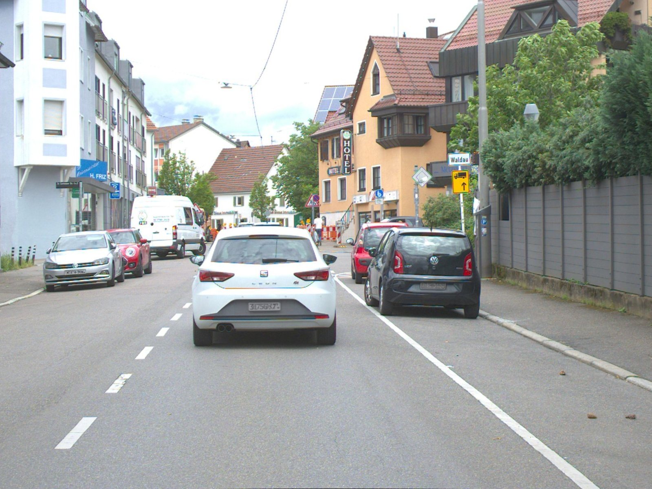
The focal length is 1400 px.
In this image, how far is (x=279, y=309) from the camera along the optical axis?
15.9m

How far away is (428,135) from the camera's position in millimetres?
75865

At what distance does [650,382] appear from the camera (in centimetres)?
1400

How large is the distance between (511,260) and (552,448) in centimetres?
2375

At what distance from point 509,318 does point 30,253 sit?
27.9 m

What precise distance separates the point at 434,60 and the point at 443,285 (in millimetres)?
57214

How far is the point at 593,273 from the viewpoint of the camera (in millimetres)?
24872

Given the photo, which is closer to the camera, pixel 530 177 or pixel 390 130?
pixel 530 177

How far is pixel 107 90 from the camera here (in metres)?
69.4

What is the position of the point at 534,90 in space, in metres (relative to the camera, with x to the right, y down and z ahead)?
(5.80, -4.27, 38.90)

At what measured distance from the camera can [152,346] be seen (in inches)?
679

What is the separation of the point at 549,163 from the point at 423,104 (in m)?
48.6

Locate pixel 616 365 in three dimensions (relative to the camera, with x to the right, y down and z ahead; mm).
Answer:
(3188, 1317, 15305)

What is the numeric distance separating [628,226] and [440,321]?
343 cm

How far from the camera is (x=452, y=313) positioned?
23.9m

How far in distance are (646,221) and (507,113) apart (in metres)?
17.9

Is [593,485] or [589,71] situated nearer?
[593,485]

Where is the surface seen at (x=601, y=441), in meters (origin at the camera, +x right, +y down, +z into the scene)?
(2.01, 1.42, 10.16)

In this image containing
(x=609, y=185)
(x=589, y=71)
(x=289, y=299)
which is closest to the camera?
(x=289, y=299)

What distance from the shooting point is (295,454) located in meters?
9.28

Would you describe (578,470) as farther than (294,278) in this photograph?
No

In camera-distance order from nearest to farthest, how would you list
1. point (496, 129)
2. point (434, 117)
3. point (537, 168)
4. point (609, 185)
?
point (609, 185), point (537, 168), point (496, 129), point (434, 117)

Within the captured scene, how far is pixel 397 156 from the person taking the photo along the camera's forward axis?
77824 mm
